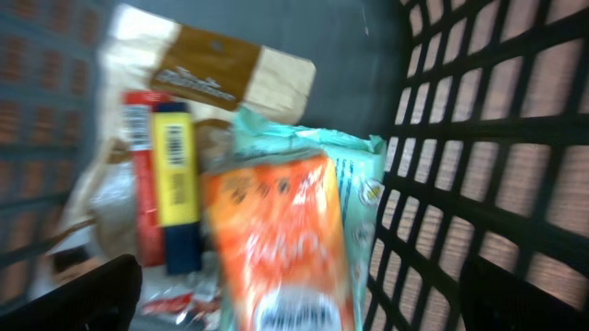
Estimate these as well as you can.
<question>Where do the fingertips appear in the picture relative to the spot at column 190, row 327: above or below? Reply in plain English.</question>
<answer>The fingertips appear above the spot at column 190, row 327 in the picture.</answer>
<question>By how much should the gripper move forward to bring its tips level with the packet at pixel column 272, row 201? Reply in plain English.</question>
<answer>Depth-wise, along the approach, the packet at pixel column 272, row 201 lies in front of the fingers by 2.6 cm.</answer>
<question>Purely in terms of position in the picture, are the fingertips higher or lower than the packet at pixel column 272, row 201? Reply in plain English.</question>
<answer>In the picture, the fingertips appear lower than the packet at pixel column 272, row 201.</answer>
